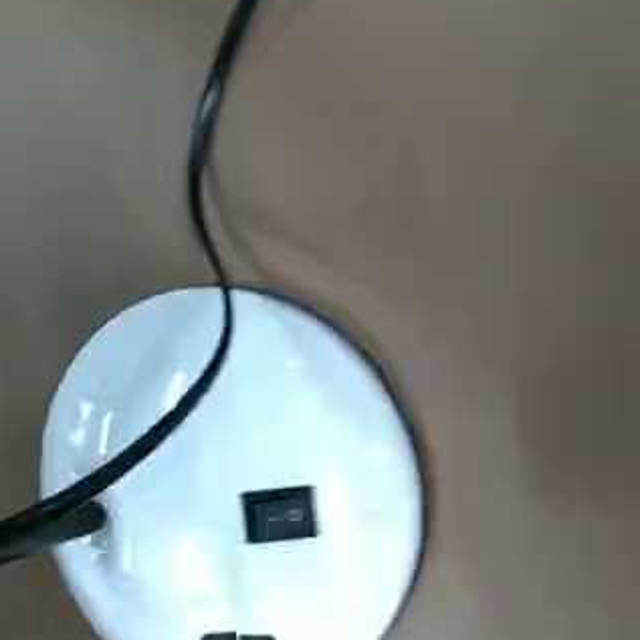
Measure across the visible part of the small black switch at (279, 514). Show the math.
Physical size ≈ 1.6 cm
Edge pixels: (276, 489), (282, 539)
Size in the image = √((282 - 276)² + (539 - 489)²) = 50 px
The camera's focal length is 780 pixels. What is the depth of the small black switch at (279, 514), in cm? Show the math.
Depth = focal length × physical size / size in the image = 780 × 1.6 / 50 = 25.0 cm
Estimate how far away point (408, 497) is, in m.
0.231
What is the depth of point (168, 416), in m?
0.252
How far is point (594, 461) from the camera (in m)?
0.216
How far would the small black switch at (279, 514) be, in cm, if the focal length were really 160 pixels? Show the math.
Depth = focal length × physical size / size in the image = 160 × 1.6 / 50 = 5.1 cm
